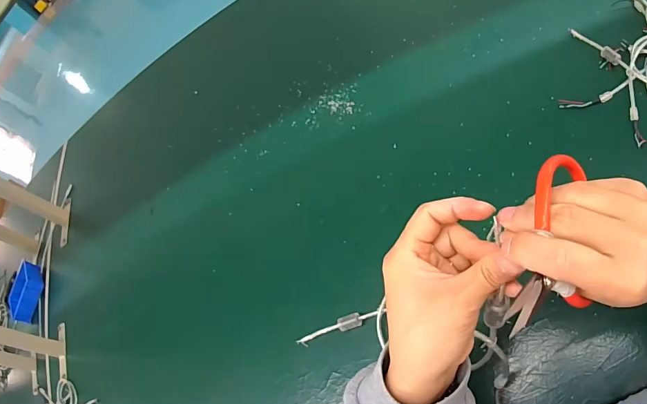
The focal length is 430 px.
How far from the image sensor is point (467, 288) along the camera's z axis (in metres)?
0.226

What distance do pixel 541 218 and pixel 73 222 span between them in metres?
1.014

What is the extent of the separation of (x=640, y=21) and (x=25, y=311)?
1.391 meters

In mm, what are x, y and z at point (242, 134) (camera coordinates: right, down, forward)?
(-135, -110, 686)

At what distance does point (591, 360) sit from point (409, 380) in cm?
22.0

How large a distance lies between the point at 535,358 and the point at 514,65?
1.183 ft

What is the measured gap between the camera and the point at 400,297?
0.248 metres

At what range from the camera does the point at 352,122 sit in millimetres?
579

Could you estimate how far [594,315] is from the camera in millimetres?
342

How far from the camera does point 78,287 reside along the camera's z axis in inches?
31.41

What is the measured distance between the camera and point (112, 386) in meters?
0.644

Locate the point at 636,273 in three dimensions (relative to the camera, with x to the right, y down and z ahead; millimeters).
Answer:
(143, 34, 155)

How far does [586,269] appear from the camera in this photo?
0.539ft

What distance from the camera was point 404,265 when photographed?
250 mm

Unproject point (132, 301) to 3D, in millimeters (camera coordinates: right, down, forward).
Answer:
(-343, 169, 680)

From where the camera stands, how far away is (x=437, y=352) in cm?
23.0

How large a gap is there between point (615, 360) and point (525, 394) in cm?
9.6
